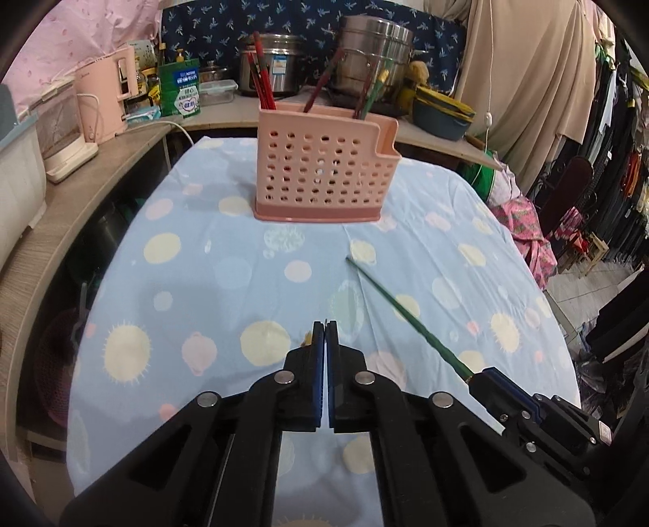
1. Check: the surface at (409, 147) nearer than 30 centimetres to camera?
No.
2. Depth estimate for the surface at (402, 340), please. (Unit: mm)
The depth is 239 millimetres.
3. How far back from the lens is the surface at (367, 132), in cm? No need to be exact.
25 centimetres.
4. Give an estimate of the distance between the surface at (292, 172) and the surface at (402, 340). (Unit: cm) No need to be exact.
22 centimetres or so.
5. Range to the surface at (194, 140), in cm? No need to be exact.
Close to 57 centimetres.
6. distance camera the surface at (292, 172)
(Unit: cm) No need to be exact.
Roughly 28 centimetres from the viewpoint.
